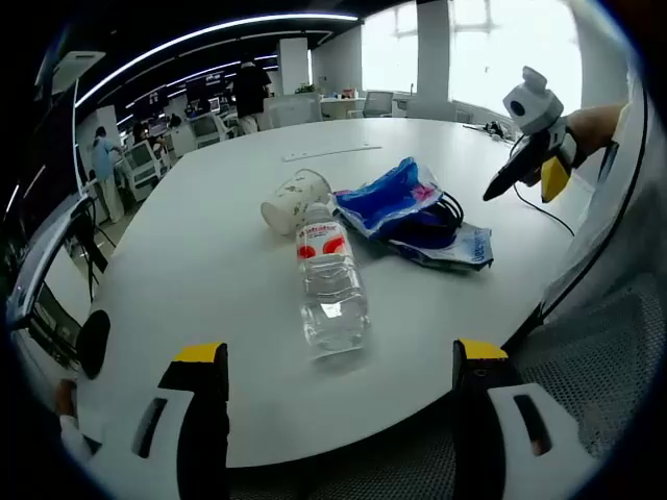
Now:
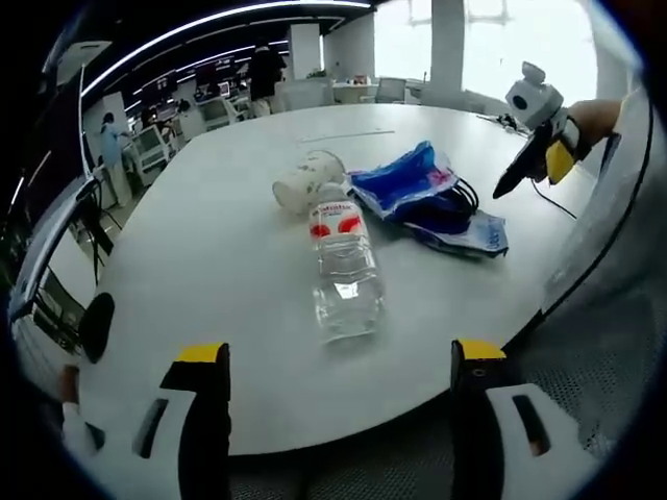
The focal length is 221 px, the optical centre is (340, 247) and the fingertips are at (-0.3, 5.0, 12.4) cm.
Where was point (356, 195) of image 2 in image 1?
[341, 214]
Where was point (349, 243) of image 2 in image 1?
[334, 263]
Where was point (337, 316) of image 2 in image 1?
[324, 333]
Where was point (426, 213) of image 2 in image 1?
[411, 229]
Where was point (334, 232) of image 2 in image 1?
[319, 253]
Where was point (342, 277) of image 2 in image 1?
[327, 297]
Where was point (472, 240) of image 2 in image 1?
[457, 253]
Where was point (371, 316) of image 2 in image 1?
[357, 332]
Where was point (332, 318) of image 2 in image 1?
[320, 335]
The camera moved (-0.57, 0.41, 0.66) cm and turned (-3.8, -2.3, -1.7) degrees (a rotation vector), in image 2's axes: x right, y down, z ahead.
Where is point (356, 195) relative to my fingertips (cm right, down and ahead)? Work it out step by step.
Match in image 1: (341, 214)
Lens distortion: small
Without the rotation = (341, 214) rotated by (3.8, 2.3, 1.7) degrees = (351, 199)
Parallax in x = 351 - 356 = -5 px, too small to triangulate
Depth by eye: about 26.6 cm
Right of the camera = (x - centre x) * depth / focal length = (356 - 340) * 26.6 / 221 = 1.9 cm
Down from the camera = (y - centre y) * depth / focal length = (195 - 247) * 26.6 / 221 = -6.3 cm
Offset = (right, down, depth) - fingertips = (1.9, -6.3, 26.6) - (-0.3, 5.0, 12.4) = (2.2, -11.3, 14.2) cm
Would closing now pinch that exact spot? no
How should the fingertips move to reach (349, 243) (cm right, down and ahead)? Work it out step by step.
Match in image 1: (334, 263)
Lens distortion: small
Without the rotation = (334, 263) rotated by (3.8, 2.3, 1.7) degrees = (343, 248)
Parallax in x = 343 - 349 = -6 px, too small to triangulate
Depth by eye: about 18.8 cm
Right of the camera = (x - centre x) * depth / focal length = (349 - 340) * 18.8 / 221 = 0.8 cm
Down from the camera = (y - centre y) * depth / focal length = (243 - 247) * 18.8 / 221 = -0.3 cm
Offset = (right, down, depth) - fingertips = (0.8, -0.3, 18.8) - (-0.3, 5.0, 12.4) = (1.1, -5.3, 6.4) cm
Would closing now pinch that exact spot? no
